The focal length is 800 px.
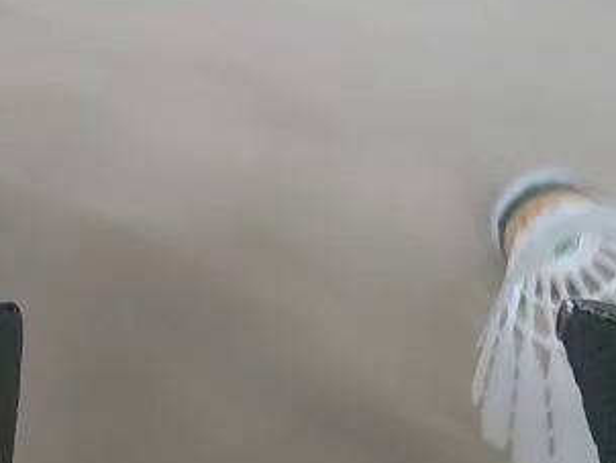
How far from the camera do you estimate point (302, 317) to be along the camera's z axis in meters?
0.194

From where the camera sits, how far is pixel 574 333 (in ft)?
0.343

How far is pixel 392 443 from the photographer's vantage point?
16.3 cm

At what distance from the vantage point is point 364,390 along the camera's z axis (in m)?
0.175

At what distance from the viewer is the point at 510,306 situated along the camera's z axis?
169 mm

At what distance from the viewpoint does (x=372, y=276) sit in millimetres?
204

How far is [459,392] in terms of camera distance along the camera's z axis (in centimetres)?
17.3

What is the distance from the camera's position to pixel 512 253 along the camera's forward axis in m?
0.178

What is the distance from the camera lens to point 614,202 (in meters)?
0.220
